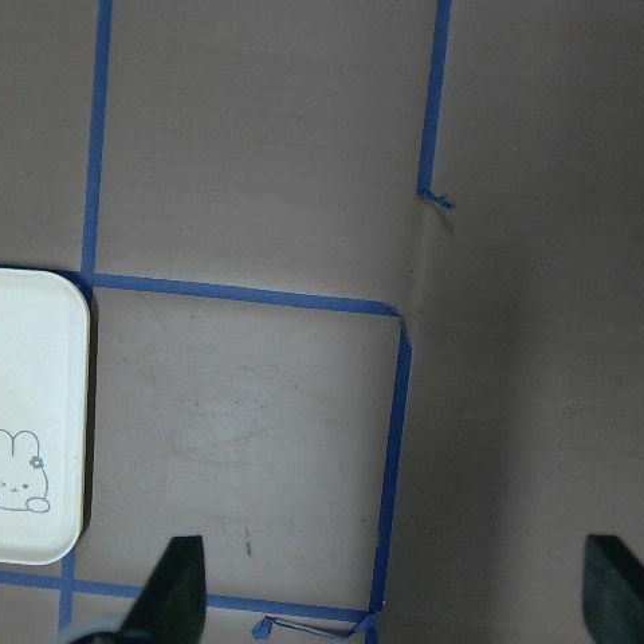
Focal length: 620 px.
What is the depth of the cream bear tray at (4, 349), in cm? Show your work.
Real size ~ 22.7 cm
Edges: (4, 270), (4, 561)
Apparent size = 561 - 270 = 291 px
Depth = focal length * real size / apparent size = 620 * 22.7 / 291 = 48.4 cm
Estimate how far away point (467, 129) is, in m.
0.45
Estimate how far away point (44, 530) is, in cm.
47.9
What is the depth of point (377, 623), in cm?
48.3
